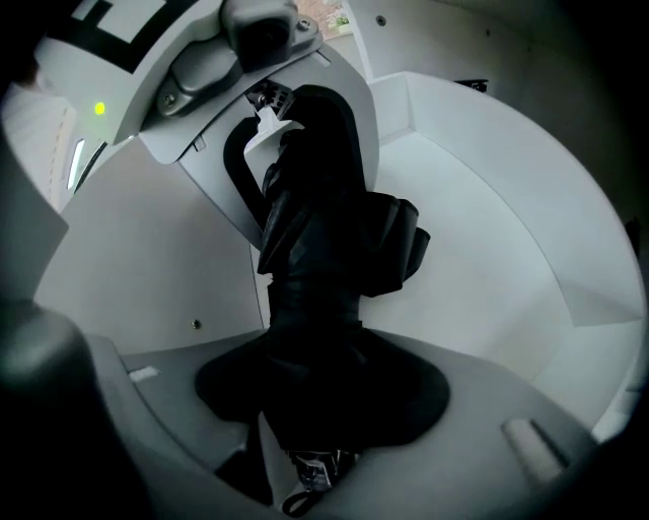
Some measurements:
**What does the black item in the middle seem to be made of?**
It seems to be made mostly of black fabric.

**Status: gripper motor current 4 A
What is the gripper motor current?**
The gripper motor current is 4 A.

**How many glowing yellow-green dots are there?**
There is one glowing yellow-green dot.

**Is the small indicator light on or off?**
The small indicator light is on.

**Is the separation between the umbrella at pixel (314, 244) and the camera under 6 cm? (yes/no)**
No.

